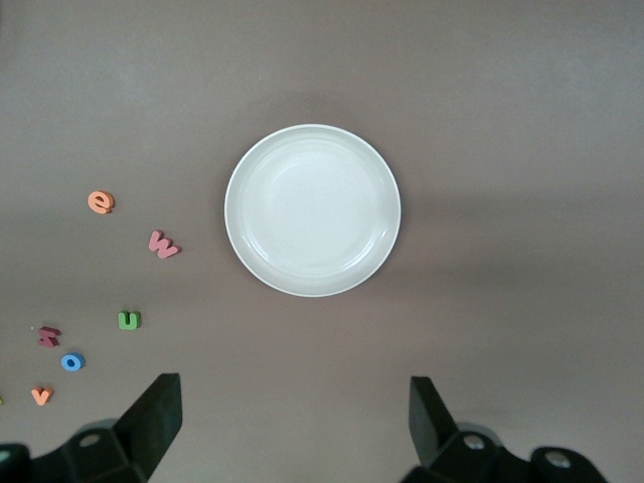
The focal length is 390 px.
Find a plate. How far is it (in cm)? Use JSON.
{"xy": [312, 208], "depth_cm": 45.7}
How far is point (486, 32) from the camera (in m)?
0.412
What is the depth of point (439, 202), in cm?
46.1
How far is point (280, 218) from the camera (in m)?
0.460
